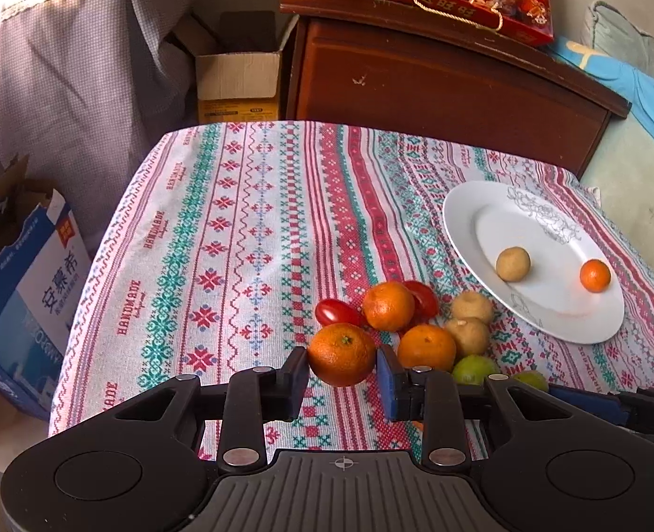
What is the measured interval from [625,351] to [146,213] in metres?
0.428

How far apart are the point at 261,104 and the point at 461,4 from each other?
1.218 feet

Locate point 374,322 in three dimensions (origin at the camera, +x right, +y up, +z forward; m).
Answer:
(0.028, -0.033, 0.203)

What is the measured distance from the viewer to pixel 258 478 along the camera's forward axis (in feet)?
0.177

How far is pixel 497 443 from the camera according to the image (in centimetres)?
6.9

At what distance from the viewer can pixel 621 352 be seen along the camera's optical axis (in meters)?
0.223

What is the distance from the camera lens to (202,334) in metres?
0.194

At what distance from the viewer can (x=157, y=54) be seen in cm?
36.0

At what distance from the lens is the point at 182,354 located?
18.1 cm

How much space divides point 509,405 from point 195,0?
2.758ft

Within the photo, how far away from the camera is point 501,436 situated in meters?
0.068

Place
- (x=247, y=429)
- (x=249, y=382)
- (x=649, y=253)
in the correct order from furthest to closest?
(x=649, y=253), (x=249, y=382), (x=247, y=429)

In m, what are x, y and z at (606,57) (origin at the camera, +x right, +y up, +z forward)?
(0.457, 0.352, 0.366)

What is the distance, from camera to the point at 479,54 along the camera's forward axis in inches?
12.68

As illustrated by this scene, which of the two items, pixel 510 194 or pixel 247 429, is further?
pixel 510 194

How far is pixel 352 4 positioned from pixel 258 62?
8.17 inches

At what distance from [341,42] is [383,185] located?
166 mm

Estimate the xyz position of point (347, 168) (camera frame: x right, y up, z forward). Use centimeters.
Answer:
(2.0, 9.7, 34.1)

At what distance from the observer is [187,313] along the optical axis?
0.659 feet

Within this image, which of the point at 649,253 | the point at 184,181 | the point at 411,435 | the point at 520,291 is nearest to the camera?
the point at 411,435

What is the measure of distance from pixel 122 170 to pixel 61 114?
13.2 cm

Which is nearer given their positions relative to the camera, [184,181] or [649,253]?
[184,181]

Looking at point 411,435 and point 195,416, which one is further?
point 411,435
